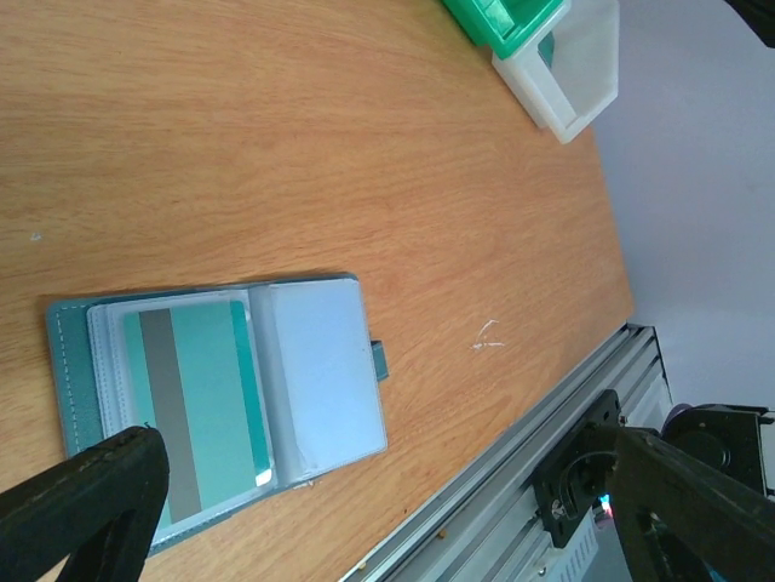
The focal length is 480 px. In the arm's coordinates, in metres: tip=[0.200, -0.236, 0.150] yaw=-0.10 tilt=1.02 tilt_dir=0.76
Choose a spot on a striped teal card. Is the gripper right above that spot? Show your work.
Striped teal card: at (200, 406)
Where the gripper would land: (133, 428)
Gap right in the picture ≈ 0.022 m
Gap up in the picture ≈ 0.009 m
Picture right, in the arm's axes = (cos(yaw), sin(yaw)) = (cos(-0.10), sin(-0.10)) = (0.995, -0.100)
Picture up, in the arm's axes = (-sin(yaw), cos(yaw)) = (0.100, 0.995)
Move = gap right × picture right + gap up × picture up = 0.022 × (0.995, -0.100) + 0.009 × (0.100, 0.995) = (0.023, 0.007) m
Goal = tip + move = (0.200, -0.236) + (0.023, 0.007) = (0.223, -0.229) m
Length of the move = √(0.023² + 0.007²) = 0.024 m
Lined up (within 0.02 m)? 0.024 ≥ 0.02, so no
